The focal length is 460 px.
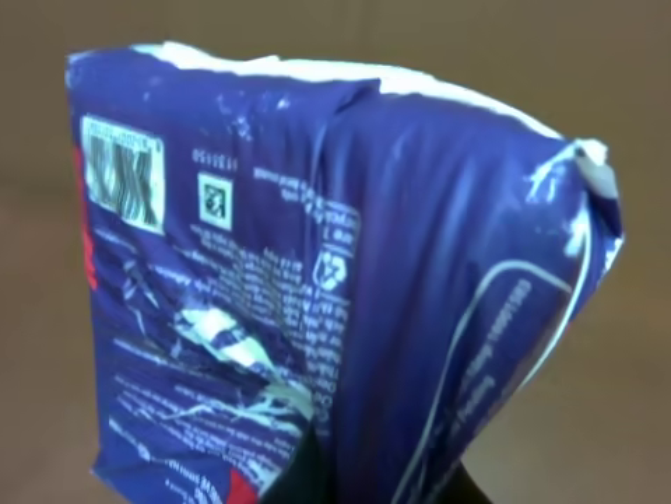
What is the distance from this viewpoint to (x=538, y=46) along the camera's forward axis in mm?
314

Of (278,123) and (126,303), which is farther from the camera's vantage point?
(126,303)

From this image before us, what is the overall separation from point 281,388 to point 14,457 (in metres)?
0.408

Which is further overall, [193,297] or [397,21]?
[397,21]

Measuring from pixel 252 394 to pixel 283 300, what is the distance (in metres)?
0.030

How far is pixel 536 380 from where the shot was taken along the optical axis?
0.444 meters

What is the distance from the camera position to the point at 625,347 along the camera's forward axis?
46.9 cm

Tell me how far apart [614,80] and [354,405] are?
0.361 metres

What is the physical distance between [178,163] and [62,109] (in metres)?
0.391

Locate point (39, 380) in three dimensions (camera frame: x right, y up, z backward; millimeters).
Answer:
(-266, -116, -431)

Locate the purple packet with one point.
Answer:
(336,280)

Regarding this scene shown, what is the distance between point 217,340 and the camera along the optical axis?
0.107m

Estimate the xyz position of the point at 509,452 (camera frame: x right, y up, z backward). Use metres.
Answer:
(0.159, -0.183, -0.402)

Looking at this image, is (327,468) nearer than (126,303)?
Yes

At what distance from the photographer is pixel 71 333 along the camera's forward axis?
18.08 inches

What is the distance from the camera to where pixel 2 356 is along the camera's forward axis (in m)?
0.444

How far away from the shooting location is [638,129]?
35.5 cm

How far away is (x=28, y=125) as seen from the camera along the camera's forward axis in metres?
0.429
